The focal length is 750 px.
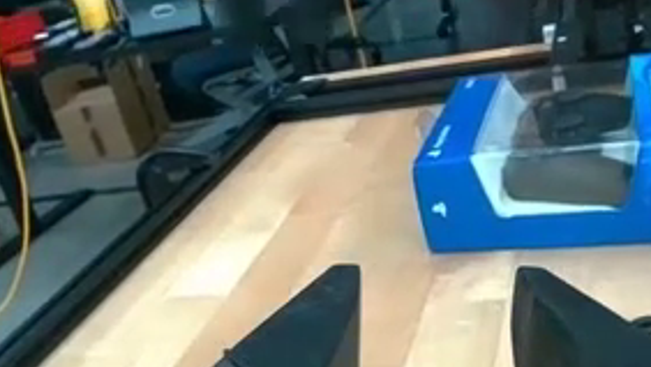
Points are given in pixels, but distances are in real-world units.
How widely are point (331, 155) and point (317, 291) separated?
613mm

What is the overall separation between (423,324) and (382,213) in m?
0.159

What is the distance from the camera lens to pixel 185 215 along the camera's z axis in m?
0.660

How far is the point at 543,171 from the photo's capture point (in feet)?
1.458

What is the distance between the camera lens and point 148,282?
1.829 feet

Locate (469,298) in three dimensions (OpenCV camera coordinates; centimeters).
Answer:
(8.4, 6.7, 42.9)

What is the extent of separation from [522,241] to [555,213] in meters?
0.029

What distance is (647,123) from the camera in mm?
428

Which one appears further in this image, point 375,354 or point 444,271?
point 444,271

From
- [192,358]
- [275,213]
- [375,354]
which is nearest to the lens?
[375,354]

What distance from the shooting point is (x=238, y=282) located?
20.55 inches

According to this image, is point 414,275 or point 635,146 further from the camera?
point 414,275

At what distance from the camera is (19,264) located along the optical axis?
295.2cm

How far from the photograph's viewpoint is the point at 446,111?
54.0 cm

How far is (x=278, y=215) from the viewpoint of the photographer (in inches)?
24.02

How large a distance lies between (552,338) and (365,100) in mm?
739

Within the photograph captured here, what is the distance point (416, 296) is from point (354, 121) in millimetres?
365

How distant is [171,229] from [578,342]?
0.584 metres

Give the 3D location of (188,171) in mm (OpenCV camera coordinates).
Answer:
(-130, -11, 725)

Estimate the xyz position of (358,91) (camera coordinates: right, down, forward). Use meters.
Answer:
(0.039, -0.105, 0.851)

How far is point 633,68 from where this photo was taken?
1.716 ft

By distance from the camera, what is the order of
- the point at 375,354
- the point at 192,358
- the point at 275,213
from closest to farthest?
the point at 375,354, the point at 192,358, the point at 275,213
